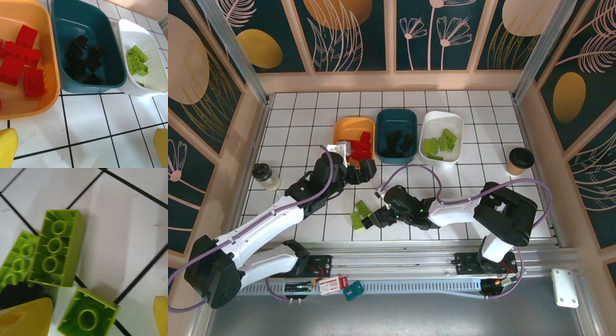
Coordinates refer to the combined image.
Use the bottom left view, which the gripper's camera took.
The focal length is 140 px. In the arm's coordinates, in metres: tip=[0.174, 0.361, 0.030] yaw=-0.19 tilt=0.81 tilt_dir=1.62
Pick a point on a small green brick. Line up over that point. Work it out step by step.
Small green brick: at (89, 316)
Where the gripper would land: (104, 304)
Offset right in the image: about -0.014 m
Offset up in the image: about -0.010 m
Image right, in the arm's axes = (cos(yaw), sin(yaw)) = (cos(-0.19), sin(-0.19)) = (0.982, -0.189)
Image up, in the arm's axes = (-sin(yaw), cos(yaw)) = (0.189, 0.982)
Move = offset right * image right + offset up * image up = -0.014 * (0.982, -0.189) + (-0.010) * (0.189, 0.982) = (-0.016, -0.007) m
New position = tip + move = (0.174, 0.361) + (-0.016, -0.007) = (0.158, 0.354) m
Distance to move = sqrt((-0.016)^2 + (-0.007)^2) = 0.017 m
Lined up before the move (within 0.02 m)? 0.017 < 0.02, so yes
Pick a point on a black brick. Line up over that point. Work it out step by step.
Black brick: at (17, 295)
Where the gripper would land: (104, 304)
Offset right in the image: about -0.062 m
Offset up in the image: about 0.006 m
Image right, in the arm's axes = (cos(yaw), sin(yaw)) = (cos(-0.19), sin(-0.19)) = (0.982, -0.189)
Image up, in the arm's axes = (-sin(yaw), cos(yaw)) = (0.189, 0.982)
Move = offset right * image right + offset up * image up = -0.062 * (0.982, -0.189) + 0.006 * (0.189, 0.982) = (-0.060, 0.018) m
New position = tip + move = (0.174, 0.361) + (-0.060, 0.018) = (0.114, 0.379) m
Distance to move = sqrt((-0.060)^2 + 0.018^2) = 0.063 m
Lined up before the move (within 0.02 m)? 0.063 >= 0.02, so no
